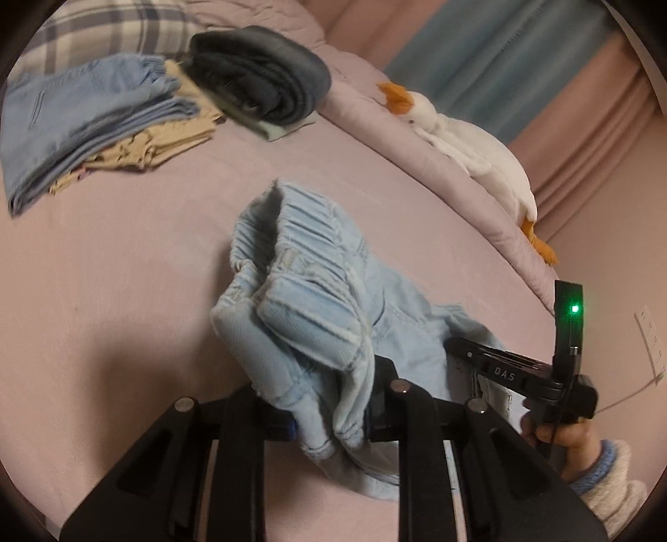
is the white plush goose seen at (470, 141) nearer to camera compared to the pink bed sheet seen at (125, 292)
No
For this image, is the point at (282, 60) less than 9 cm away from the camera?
No
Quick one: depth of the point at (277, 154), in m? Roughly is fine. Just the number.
0.28
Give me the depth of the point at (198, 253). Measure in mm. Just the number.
154
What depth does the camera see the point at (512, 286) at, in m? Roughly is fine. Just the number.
0.49
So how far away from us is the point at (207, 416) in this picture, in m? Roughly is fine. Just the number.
0.07
